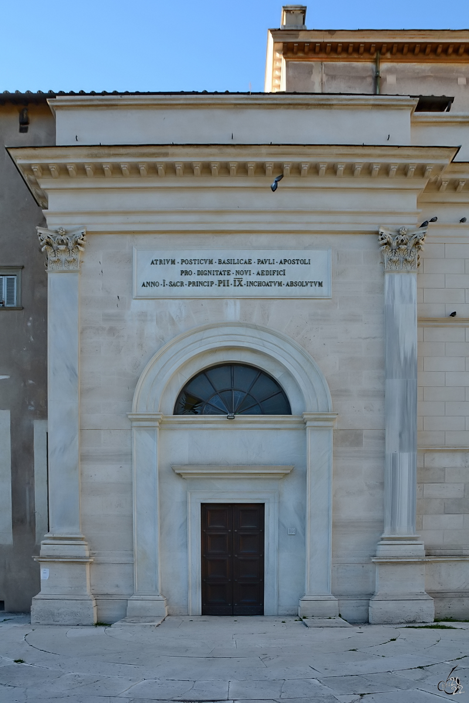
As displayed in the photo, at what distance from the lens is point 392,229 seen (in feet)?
45.7

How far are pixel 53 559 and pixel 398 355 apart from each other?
8.32 meters

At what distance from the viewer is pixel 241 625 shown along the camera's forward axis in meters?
12.5

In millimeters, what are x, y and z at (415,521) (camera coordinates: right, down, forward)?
(3878, 3627, 13695)

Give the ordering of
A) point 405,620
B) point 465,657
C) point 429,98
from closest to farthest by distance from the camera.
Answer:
point 465,657 → point 405,620 → point 429,98

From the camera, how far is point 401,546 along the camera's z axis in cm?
1321

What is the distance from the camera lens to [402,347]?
13703 mm

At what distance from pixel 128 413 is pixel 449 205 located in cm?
874

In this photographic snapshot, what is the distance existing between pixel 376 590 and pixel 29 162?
11436 millimetres

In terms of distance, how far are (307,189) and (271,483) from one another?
6.41m

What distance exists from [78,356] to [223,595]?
592cm

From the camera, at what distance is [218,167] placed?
13.6m

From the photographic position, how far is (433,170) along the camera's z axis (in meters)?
13.8

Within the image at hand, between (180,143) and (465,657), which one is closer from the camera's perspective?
(465,657)

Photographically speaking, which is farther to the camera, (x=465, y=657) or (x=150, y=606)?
(x=150, y=606)

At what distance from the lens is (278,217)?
14.0 meters

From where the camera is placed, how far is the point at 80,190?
13.9 metres

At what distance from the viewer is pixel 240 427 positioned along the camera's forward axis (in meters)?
13.8

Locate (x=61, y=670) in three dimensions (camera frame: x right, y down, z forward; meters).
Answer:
(-2.67, 4.92, 9.88)

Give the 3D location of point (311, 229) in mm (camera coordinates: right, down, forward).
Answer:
(1662, -2643, 13922)

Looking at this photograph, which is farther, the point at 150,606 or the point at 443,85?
the point at 443,85

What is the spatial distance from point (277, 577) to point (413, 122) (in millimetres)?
10812

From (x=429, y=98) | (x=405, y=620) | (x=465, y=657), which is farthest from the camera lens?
(x=429, y=98)
